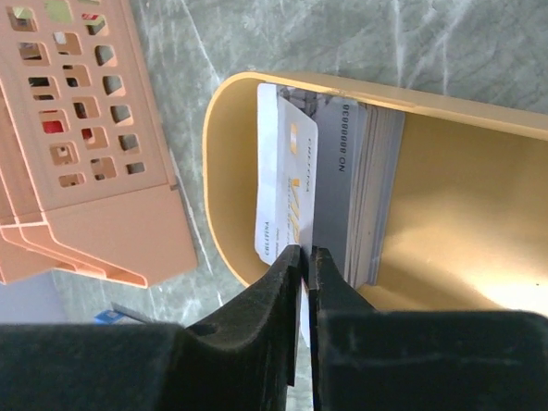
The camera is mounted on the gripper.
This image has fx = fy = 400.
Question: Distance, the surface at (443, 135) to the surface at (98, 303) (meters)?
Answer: 0.517 metres

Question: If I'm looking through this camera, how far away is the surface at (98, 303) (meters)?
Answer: 0.549 metres

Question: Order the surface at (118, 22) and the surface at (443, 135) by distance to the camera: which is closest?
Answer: The surface at (443, 135)

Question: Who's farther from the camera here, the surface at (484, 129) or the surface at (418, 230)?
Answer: The surface at (418, 230)

